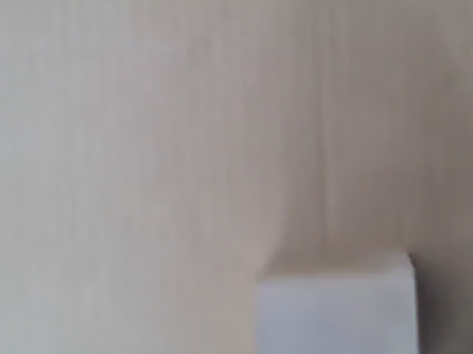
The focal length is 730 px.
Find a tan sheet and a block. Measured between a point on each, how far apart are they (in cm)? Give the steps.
Tan sheet: at (120, 173), depth: about 32.1 cm
Block: at (336, 317), depth: about 25.4 cm
Difference in the image plane: about 10.5 cm
Depth difference = 32.1 - 25.4 = 6.7 cm
Straight-line distance = sqrt(difference in the image plane^2 + depth difference^2) = sqrt(10.5^2 + 6.7^2) = 12.5 cm
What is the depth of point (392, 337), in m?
0.25
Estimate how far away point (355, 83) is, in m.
0.31
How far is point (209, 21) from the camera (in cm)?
31.6
